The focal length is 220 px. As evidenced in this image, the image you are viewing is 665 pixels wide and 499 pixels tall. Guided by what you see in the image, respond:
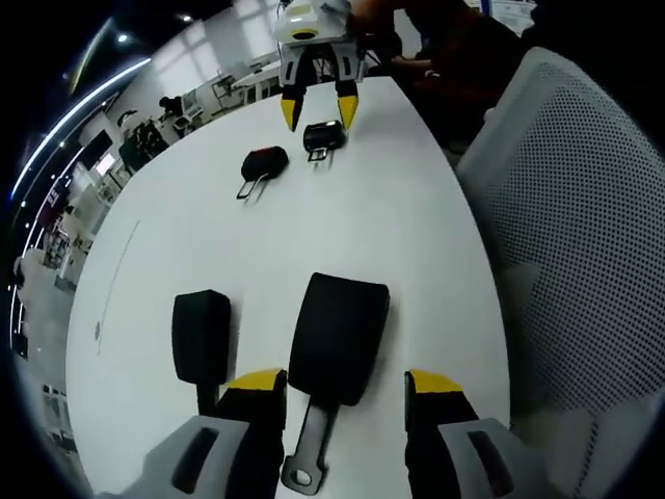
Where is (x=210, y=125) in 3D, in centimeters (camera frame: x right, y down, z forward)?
(-39.6, -41.4, 46.8)

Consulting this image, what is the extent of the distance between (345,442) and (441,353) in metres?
0.08

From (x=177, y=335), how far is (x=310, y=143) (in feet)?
0.81

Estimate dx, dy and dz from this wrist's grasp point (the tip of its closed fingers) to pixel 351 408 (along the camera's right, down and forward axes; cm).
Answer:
(0.1, 3.1, 0.2)

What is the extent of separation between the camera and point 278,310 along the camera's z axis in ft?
0.52

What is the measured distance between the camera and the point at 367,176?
20.9 centimetres

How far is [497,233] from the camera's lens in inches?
6.70

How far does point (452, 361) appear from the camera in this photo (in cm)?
12.0

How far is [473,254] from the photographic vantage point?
151 millimetres

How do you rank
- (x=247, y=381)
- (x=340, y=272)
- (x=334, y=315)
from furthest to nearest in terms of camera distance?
1. (x=340, y=272)
2. (x=334, y=315)
3. (x=247, y=381)

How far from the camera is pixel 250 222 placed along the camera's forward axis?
0.21 meters

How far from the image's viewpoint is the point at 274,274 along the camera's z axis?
0.17m

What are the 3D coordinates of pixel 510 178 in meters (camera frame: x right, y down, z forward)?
(0.150, -0.078, 0.145)

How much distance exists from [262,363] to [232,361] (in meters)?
0.03

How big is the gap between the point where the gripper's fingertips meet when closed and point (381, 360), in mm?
25

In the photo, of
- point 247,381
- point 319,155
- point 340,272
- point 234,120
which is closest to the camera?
point 247,381

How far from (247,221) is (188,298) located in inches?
3.98

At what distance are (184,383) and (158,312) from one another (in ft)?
0.30

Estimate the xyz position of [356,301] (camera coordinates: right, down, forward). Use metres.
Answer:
(0.007, 0.020, 0.118)

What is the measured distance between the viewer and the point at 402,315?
140 millimetres

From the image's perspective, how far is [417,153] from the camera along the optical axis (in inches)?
8.54

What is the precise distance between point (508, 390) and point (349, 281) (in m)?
0.13

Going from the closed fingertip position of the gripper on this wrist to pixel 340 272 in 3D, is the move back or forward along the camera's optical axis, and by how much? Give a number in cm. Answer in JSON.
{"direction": "forward", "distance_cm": 4.8}

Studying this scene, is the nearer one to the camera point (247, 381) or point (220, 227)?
point (247, 381)

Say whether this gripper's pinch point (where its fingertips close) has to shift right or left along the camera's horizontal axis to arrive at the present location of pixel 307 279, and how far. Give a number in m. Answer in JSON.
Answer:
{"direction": "left", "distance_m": 0.031}

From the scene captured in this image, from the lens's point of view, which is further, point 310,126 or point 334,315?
point 310,126

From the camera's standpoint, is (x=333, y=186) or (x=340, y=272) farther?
(x=333, y=186)
